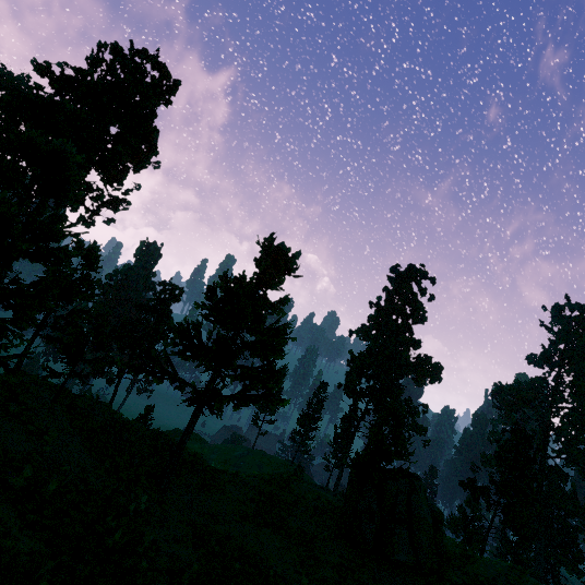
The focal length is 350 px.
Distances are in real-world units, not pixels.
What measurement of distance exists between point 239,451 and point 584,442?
214 ft

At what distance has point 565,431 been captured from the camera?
217ft

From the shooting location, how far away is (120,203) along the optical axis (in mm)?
25922

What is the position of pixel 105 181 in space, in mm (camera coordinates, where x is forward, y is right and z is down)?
(24607, -12896, -7745)

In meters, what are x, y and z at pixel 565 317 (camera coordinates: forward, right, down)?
(71.63, 58.40, 5.09)

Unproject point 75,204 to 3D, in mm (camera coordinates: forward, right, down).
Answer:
(7555, -4548, -1878)

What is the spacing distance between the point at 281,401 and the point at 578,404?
78437 millimetres

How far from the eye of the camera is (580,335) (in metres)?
66.7

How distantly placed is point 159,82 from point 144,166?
21.8 ft

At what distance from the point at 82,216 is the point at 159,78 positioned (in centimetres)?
1174

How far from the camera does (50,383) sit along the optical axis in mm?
16446

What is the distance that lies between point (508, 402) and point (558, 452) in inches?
568

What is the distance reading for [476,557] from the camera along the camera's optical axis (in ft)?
57.3

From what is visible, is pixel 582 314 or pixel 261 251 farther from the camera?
pixel 582 314

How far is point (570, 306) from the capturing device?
70.5 m

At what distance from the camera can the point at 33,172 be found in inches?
800

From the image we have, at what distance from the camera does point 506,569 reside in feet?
53.2

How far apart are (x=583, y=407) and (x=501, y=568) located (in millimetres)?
59995

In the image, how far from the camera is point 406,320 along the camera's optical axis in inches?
2236
